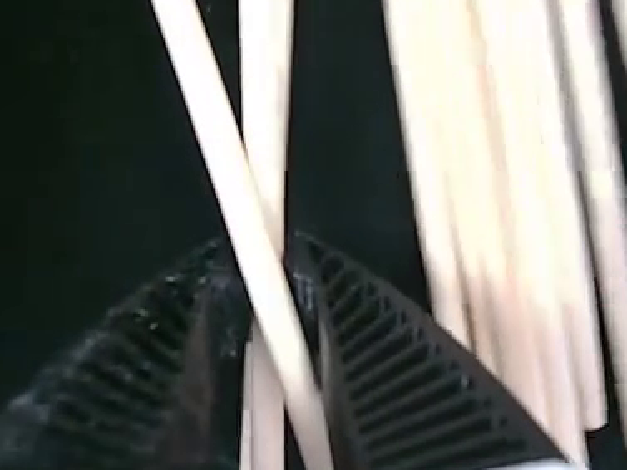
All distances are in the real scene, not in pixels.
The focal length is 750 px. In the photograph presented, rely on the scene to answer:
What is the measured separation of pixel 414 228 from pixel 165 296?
4.9cm

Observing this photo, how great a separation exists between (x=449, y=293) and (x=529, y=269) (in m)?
0.015

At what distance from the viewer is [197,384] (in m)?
0.103

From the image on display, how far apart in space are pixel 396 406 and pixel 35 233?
0.074 metres

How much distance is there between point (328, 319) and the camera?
112 millimetres

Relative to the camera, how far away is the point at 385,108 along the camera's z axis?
13.2 cm

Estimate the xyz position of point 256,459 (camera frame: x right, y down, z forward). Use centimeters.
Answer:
(-1.0, 3.8, 13.4)

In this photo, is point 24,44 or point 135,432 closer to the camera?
point 135,432

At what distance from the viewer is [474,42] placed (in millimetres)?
129

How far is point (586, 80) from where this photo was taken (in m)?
0.131

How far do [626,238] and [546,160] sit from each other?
0.84 inches

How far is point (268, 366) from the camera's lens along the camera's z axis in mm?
131

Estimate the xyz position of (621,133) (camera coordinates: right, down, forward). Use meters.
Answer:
(0.055, -0.018, 0.134)

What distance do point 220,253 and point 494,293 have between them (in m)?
0.052

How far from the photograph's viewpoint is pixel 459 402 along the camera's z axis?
0.316 feet

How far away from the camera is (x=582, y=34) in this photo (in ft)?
0.424

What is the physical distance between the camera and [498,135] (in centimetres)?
13.3

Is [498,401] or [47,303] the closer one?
[498,401]

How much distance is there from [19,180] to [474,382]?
0.278ft

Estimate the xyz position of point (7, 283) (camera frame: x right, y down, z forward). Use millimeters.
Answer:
(-55, 9, 137)

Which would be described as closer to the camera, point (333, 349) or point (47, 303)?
point (333, 349)
